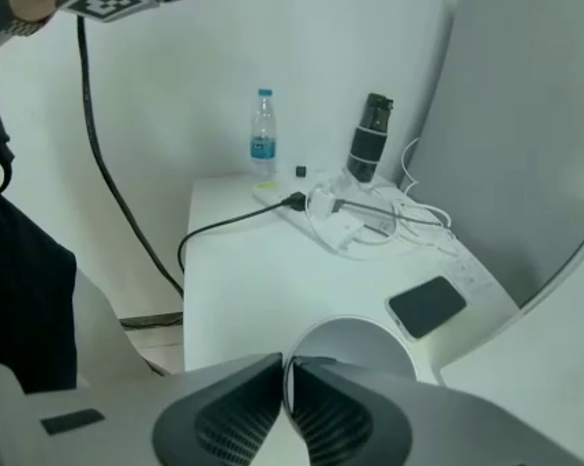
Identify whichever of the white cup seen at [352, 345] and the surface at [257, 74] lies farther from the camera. The surface at [257, 74].
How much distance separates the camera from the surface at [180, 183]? Roughly 0.529 meters.
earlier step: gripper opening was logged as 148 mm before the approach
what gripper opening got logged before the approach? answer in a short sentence the gripper opening was logged as 148 mm.
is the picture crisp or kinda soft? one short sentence it's kinda soft, without much fine detail.
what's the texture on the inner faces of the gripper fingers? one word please ribbed
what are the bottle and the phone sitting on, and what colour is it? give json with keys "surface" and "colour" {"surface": "table", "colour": "white"}
